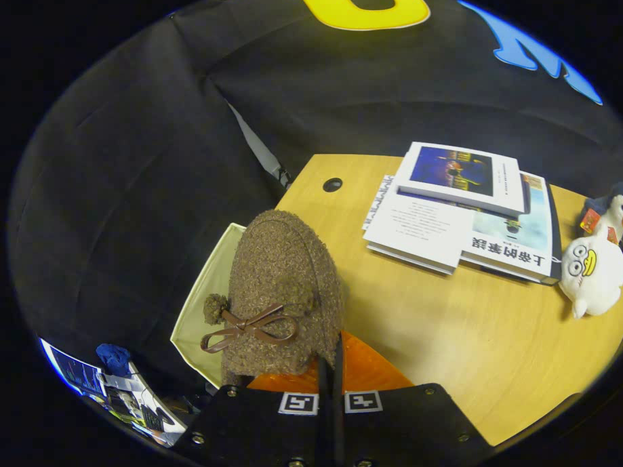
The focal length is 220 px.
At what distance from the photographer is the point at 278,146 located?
33.71 inches

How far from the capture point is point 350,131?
0.62 meters

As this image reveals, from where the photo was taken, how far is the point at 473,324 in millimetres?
266

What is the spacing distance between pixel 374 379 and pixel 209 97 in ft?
3.42

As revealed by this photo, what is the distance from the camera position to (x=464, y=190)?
309 mm

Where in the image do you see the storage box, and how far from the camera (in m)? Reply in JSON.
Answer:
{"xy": [194, 322], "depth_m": 0.330}

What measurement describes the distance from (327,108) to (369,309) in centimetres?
63.2

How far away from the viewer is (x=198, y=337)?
330mm

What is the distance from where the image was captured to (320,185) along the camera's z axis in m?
0.65

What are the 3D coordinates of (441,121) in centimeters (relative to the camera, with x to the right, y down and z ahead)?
(32.0, -33.8, 42.9)

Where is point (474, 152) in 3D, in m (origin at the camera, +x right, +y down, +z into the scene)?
(0.333, -0.204, 0.343)

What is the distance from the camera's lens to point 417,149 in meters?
0.42

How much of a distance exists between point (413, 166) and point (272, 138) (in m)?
0.63

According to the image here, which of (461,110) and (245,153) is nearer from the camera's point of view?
(461,110)

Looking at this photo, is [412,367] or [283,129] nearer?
[412,367]

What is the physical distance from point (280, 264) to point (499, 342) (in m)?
0.38

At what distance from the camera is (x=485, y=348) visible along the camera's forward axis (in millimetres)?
227

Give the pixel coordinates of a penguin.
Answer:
(617,210)

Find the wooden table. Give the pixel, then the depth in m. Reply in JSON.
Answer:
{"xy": [468, 345], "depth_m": 0.248}

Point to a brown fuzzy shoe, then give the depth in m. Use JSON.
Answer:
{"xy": [285, 284], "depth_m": 0.120}

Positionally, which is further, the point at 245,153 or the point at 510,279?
the point at 245,153
